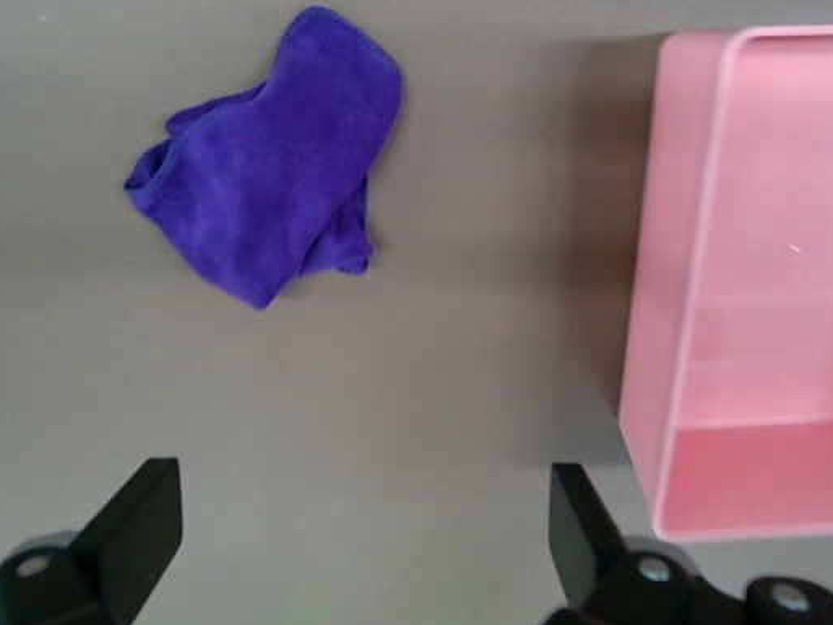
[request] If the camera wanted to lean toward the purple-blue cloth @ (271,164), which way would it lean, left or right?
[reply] left
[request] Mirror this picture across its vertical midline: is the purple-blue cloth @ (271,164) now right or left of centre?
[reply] right
